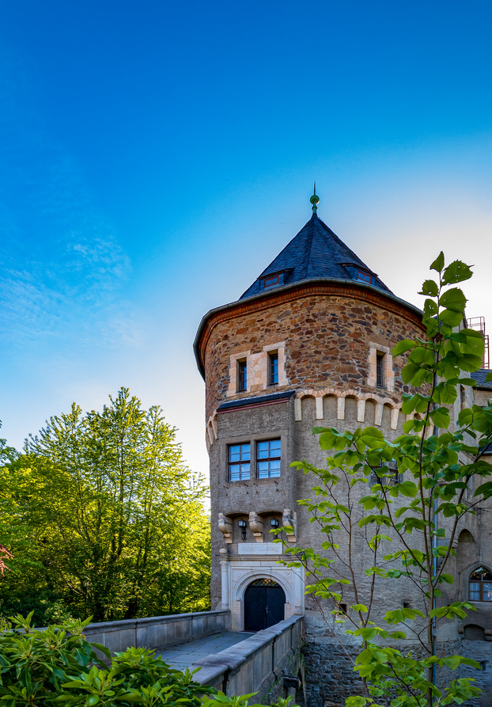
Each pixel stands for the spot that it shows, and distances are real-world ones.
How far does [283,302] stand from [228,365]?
2.60 meters

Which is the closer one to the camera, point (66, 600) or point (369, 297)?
point (369, 297)

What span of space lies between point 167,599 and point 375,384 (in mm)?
14009

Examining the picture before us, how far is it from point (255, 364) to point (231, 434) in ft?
7.09

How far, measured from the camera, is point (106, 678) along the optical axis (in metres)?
2.44

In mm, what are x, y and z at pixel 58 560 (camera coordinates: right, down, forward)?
(-7008, 7726, 21269)

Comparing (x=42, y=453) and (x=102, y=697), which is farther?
(x=42, y=453)

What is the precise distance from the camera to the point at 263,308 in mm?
17013

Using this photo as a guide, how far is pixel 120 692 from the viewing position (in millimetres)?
2428

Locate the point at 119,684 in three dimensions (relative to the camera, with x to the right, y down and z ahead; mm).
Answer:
(-575, 1494, 2589)

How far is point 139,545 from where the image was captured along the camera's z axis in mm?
22582

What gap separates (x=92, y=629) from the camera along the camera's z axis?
8805 mm

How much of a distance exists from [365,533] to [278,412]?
3.80 metres

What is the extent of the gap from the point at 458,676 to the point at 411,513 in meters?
5.22

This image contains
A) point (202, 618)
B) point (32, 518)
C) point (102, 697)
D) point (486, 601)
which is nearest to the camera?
point (102, 697)

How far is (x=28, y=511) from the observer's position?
22183 millimetres

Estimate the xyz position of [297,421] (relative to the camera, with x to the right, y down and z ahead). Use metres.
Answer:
(1.42, 1.86, 15.56)

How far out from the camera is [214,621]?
1496 cm

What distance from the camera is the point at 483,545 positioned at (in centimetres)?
1913

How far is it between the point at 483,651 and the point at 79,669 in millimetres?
19435

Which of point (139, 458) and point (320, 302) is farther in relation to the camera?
point (139, 458)

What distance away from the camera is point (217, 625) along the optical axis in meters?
15.2

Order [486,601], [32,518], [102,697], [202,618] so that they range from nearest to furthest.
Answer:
[102,697] → [202,618] → [486,601] → [32,518]
